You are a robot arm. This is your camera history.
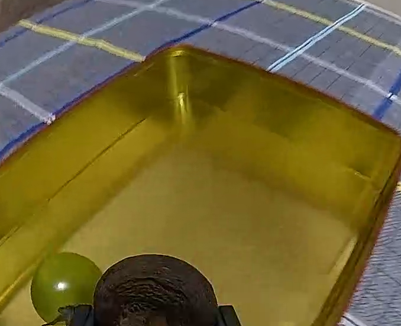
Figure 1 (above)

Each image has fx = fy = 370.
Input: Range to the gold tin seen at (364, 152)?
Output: around 217 mm
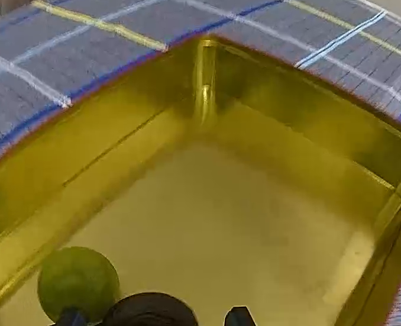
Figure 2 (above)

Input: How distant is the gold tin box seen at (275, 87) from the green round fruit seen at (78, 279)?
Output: around 175 mm
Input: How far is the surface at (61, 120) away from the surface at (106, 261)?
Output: around 81 mm
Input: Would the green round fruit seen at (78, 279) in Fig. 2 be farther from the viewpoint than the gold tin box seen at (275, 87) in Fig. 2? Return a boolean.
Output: false
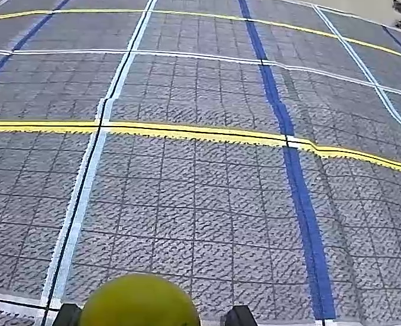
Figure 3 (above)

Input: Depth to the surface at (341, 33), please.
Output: around 388 mm
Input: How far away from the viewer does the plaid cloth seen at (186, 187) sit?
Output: around 172 mm
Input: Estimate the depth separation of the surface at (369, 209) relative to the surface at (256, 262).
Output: around 30 mm
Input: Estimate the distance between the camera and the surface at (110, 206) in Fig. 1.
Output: around 217 mm
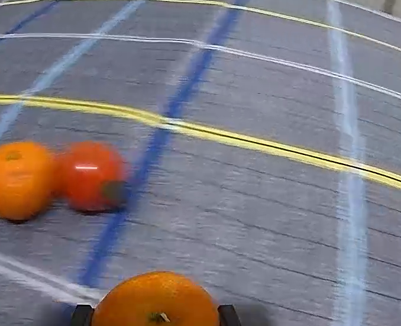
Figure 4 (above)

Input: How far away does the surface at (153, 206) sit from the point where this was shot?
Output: around 159 mm
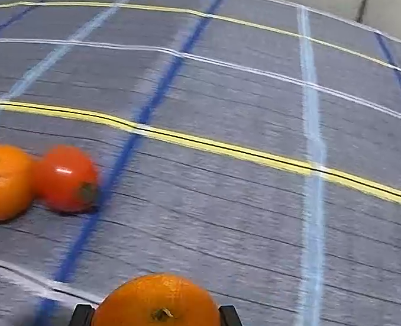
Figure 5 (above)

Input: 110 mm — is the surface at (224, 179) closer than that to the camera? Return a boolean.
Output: false
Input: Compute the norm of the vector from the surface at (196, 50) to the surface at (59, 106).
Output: around 130 mm
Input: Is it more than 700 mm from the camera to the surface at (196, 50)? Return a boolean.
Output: false
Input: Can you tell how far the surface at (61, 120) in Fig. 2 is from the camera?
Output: around 182 mm
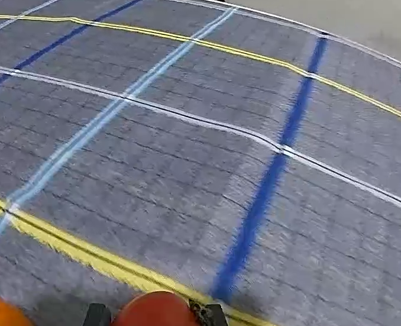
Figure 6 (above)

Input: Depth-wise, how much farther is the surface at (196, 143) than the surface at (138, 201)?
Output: around 35 mm
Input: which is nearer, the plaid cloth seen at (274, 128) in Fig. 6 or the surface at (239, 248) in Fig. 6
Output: the surface at (239, 248) in Fig. 6
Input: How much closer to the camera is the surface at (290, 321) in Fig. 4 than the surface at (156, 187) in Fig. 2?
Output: 89 mm
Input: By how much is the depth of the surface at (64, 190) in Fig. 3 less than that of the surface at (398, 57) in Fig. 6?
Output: 464 mm
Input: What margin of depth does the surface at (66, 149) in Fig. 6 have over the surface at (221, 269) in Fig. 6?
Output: around 46 mm
